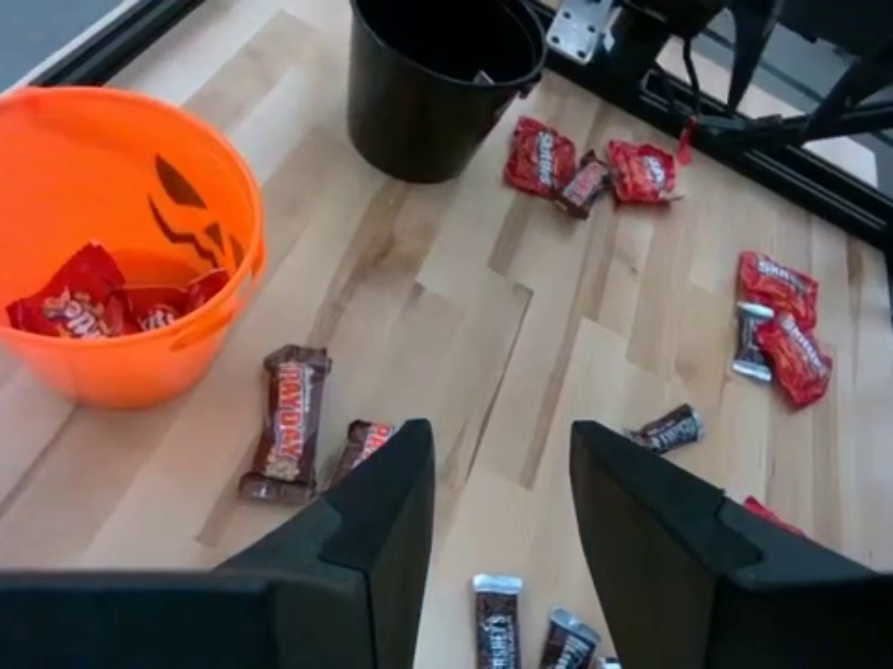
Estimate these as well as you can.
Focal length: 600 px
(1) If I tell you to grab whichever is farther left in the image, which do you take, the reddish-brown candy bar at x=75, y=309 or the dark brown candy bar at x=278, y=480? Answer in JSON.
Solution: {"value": "the reddish-brown candy bar"}
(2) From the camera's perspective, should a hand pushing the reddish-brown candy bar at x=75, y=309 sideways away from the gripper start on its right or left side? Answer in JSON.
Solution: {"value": "right"}
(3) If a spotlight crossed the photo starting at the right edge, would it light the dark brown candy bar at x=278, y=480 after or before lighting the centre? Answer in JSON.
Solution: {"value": "after"}
